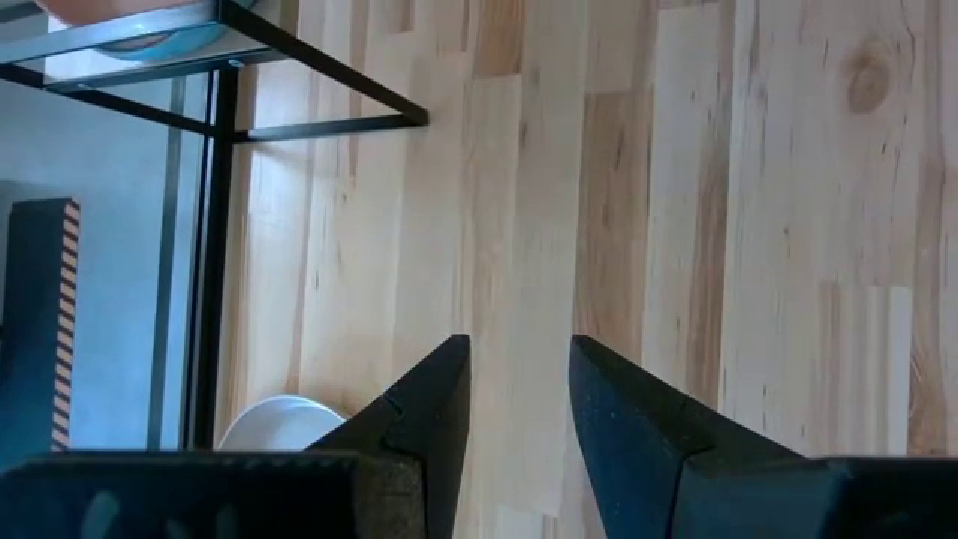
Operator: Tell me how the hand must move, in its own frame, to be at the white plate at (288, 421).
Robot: left 0.170 m; down 0.194 m; forward 0.234 m
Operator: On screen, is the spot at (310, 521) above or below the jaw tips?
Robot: below
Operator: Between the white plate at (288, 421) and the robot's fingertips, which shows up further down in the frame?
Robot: the white plate at (288, 421)
